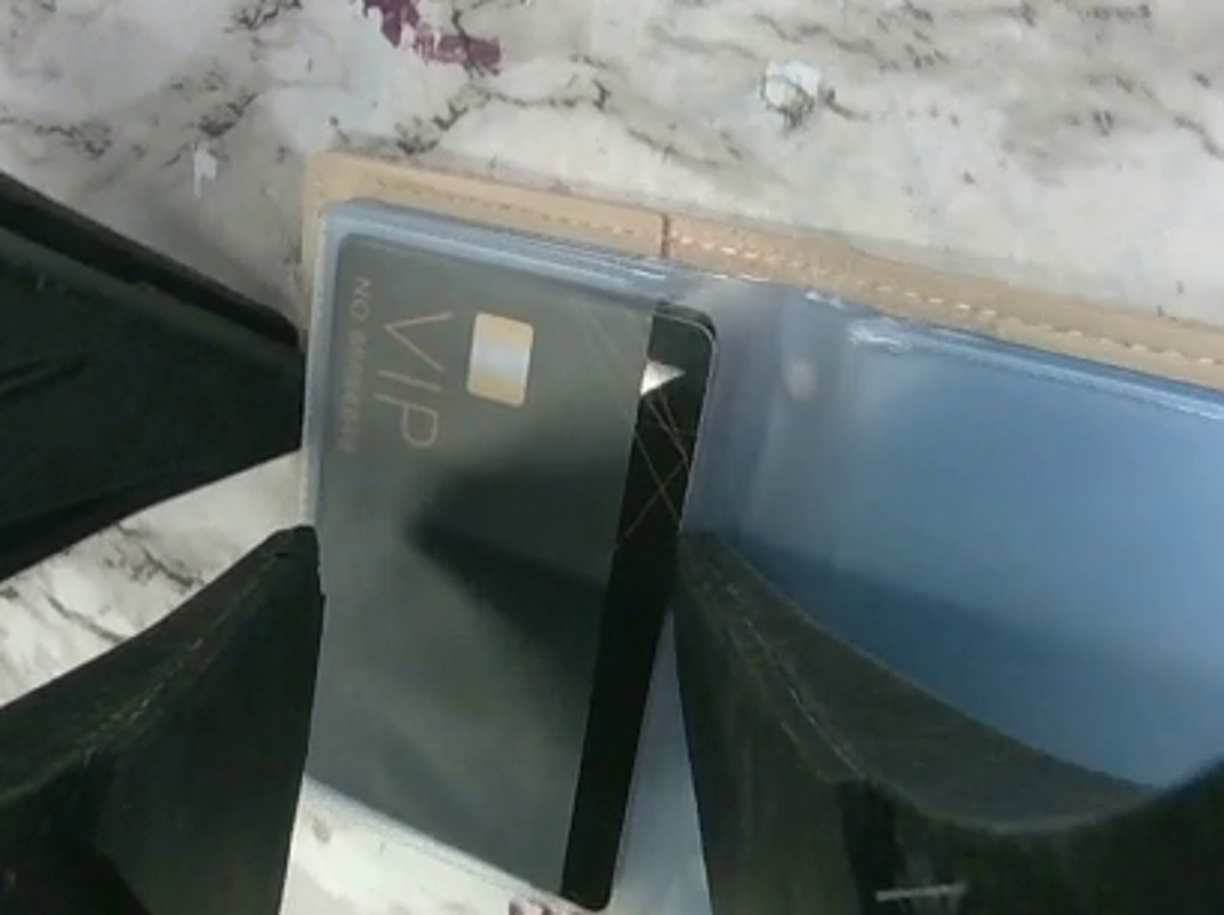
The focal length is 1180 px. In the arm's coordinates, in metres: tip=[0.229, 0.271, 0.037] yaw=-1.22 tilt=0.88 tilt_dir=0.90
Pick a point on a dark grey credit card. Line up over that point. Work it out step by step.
Dark grey credit card: at (474, 548)
Spot straight below the gripper: (523, 549)
Gap right in the picture ≈ -0.008 m
Gap up in the picture ≈ 0.000 m
Picture right, in the arm's axes = (cos(yaw), sin(yaw)) = (cos(-1.22), sin(-1.22)) = (0.344, -0.939)
Picture up, in the arm's axes = (-sin(yaw), cos(yaw)) = (0.939, 0.344)
Move = gap right × picture right + gap up × picture up = -0.008 × (0.344, -0.939) + 0.000 × (0.939, 0.344) = (-0.003, 0.008) m
Goal = tip + move = (0.229, 0.271) + (-0.003, 0.008) = (0.226, 0.279) m
Length of the move = √((-0.003)² + 0.008²) = 0.009 m
Already lined up (within 0.02 m)? 0.009 < 0.02, so yes
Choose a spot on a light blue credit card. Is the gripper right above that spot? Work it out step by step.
Light blue credit card: at (1069, 536)
Spot straight below the gripper: (523, 549)
Gap right in the picture ≈ 0.065 m
Gap up in the picture ≈ 0.007 m
Picture right, in the arm's axes = (cos(yaw), sin(yaw)) = (cos(-1.22), sin(-1.22)) = (0.344, -0.939)
Picture up, in the arm's axes = (-sin(yaw), cos(yaw)) = (0.939, 0.344)
Move = gap right × picture right + gap up × picture up = 0.065 × (0.344, -0.939) + 0.007 × (0.939, 0.344) = (0.029, -0.059) m
Goal = tip + move = (0.229, 0.271) + (0.029, -0.059) = (0.258, 0.212) m
Length of the move = √(0.029² + (-0.059)²) = 0.066 m
Lined up (within 0.02 m)? 0.066 ≥ 0.02, so no
